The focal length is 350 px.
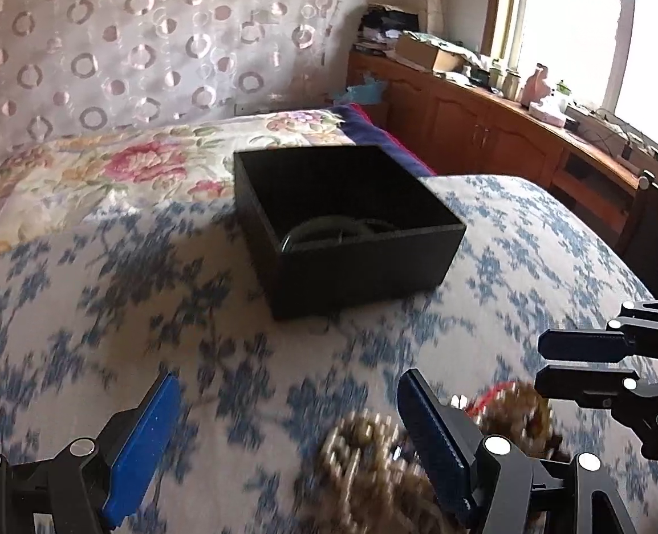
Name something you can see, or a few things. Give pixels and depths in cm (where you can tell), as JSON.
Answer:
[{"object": "open black box", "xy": [348, 233]}, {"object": "cluttered wooden cabinet", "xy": [519, 125], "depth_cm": 119.7}, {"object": "flowered quilt", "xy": [131, 165], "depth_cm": 92.3}]

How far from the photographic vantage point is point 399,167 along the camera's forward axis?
27.0 cm

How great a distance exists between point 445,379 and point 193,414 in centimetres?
14.1

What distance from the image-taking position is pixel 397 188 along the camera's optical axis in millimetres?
278

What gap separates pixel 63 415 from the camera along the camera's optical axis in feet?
0.437

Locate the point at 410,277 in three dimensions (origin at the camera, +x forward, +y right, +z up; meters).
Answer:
(0.225, 0.053, -0.006)

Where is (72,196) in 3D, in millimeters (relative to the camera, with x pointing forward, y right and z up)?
(770, -702, 209)

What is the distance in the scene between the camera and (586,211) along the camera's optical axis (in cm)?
107.8

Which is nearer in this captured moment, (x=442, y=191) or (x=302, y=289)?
(x=302, y=289)

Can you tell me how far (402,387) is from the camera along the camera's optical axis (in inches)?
4.22

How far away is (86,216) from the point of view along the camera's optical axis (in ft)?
2.212

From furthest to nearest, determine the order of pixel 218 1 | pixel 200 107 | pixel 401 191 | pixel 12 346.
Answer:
pixel 200 107 → pixel 218 1 → pixel 401 191 → pixel 12 346

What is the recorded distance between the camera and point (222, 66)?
1701 mm

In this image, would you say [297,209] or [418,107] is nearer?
[297,209]

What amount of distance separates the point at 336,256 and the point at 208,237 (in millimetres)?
122

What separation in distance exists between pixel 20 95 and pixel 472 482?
2.199m

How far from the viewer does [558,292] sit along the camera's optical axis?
0.889 ft

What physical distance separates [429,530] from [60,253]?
12.37 inches
